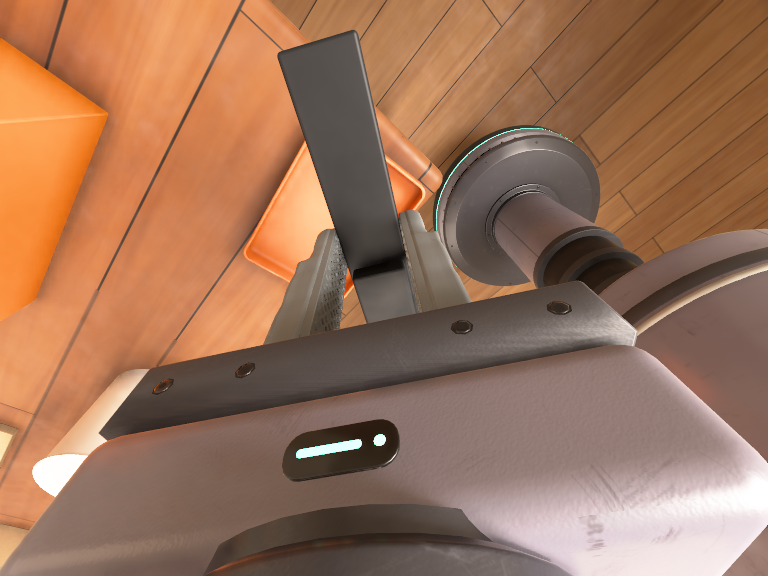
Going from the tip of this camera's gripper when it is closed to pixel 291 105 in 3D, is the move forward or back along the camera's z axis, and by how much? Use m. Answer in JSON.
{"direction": "forward", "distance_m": 0.102}

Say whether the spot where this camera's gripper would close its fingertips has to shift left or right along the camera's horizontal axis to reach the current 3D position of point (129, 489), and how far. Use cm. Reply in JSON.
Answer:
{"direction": "left", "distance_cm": 3.6}

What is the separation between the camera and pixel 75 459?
399 millimetres

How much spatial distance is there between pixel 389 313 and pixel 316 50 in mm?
129

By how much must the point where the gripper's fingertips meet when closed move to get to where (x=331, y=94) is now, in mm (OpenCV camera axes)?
(-16, -56, -45)

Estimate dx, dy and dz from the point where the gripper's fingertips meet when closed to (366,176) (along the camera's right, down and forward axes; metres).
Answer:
(-0.002, -0.027, -0.027)

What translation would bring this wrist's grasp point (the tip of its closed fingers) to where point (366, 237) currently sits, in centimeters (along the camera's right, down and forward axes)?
(-0.3, 0.1, -1.0)

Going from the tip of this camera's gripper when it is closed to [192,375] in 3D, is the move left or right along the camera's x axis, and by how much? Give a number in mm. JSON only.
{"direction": "left", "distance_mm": 39}

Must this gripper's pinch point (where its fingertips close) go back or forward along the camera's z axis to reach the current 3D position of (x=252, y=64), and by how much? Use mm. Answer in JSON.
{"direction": "forward", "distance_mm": 85}

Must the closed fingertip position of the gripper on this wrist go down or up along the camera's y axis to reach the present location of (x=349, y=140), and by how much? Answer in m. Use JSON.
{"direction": "up", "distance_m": 0.041}

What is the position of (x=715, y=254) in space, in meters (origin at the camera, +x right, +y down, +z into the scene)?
(0.316, -0.032, 0.303)

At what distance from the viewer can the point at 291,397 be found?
6.3 cm

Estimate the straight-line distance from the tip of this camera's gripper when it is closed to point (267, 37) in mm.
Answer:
212

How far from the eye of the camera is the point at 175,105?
28.2 centimetres

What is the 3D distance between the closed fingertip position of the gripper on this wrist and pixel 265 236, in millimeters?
205

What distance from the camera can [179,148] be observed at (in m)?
0.300

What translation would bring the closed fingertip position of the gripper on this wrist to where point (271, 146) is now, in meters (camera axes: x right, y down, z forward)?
(-0.100, -0.107, 0.119)

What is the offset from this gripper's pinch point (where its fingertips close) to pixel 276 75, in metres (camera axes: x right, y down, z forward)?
(-0.086, -0.155, 0.090)

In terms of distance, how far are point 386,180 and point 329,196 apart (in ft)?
0.098

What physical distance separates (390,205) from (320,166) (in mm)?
39
